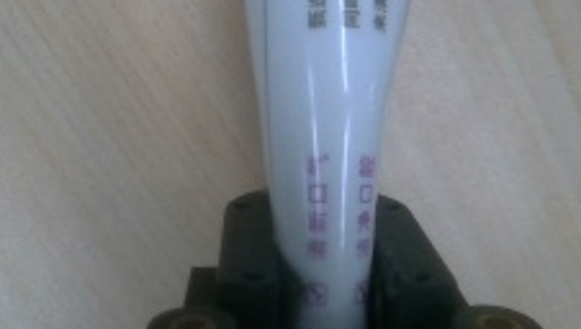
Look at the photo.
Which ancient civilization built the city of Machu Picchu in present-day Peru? Machu Picchu was built by the Inca civilization.
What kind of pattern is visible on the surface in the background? A light wood grain
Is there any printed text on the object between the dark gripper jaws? Yes, there is printed text on the object.
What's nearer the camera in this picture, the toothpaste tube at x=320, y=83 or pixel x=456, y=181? The toothpaste tube at x=320, y=83.
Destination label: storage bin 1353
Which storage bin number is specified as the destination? Storage bin 1353
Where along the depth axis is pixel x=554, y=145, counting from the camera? Approximately 12.3 centimetres.
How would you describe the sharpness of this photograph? The photograph is somewhat blurry and lacks fine detail.
